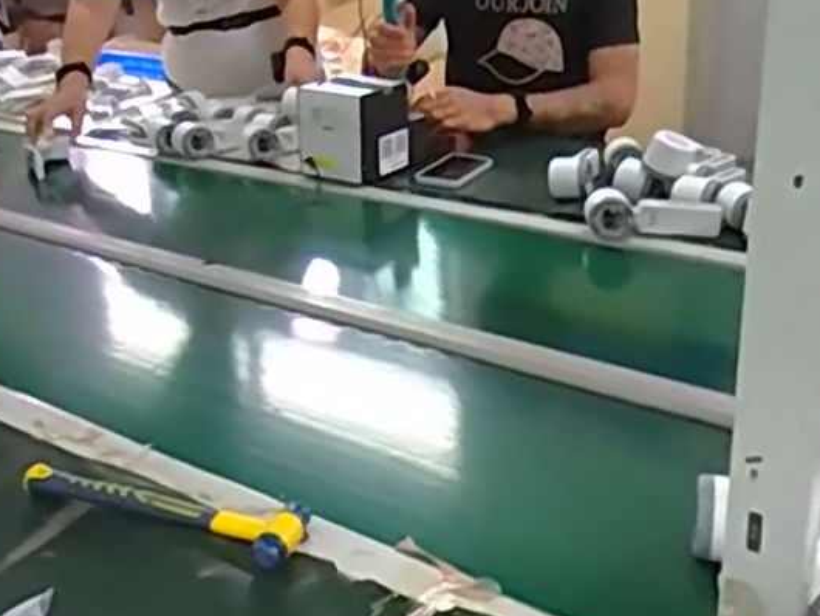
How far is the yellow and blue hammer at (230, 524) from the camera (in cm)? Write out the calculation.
Edge pixels: (24, 488), (307, 537)
Actual size parallel to the image plane ≈ 22.5 cm
Size in the image = √((307 - 24)² + (537 - 488)²) = 287 px
Focal length ≈ 1000 px
Depth = focal length · actual size / size in the image = 1000 · 22.5 / 287 = 78.4 cm
